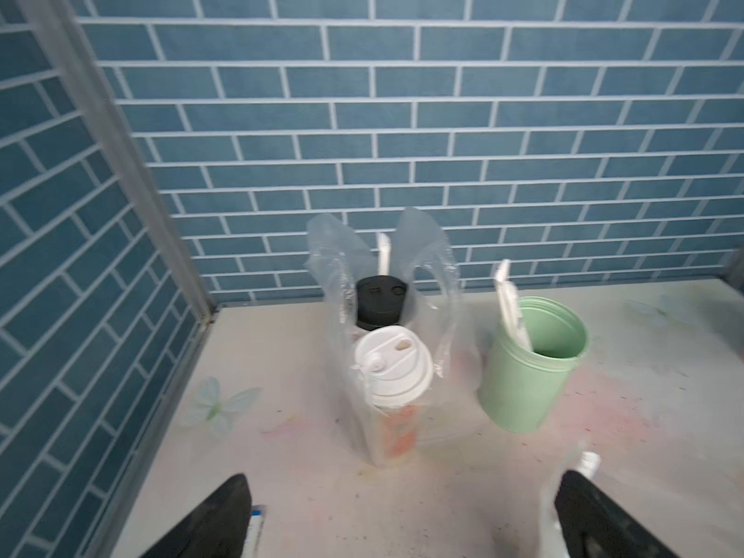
Q1. If the robot shifts sideways to the camera's left, does it go away from or toward the mint-green cylinder at (523, 378)?
A1. away from

Q2. Pulling the mint-green cylinder at (523, 378) to centre it in the picture: is the trailing edge its right or left side?
A2. right

